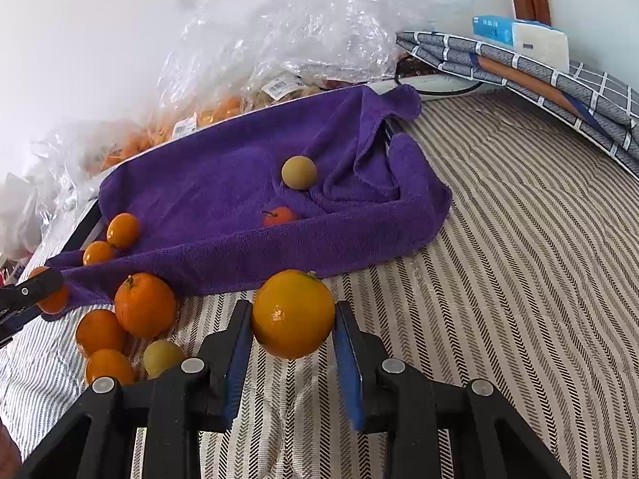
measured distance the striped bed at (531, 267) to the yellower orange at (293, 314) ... 13.2 cm
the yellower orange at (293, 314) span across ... 3.4 cm
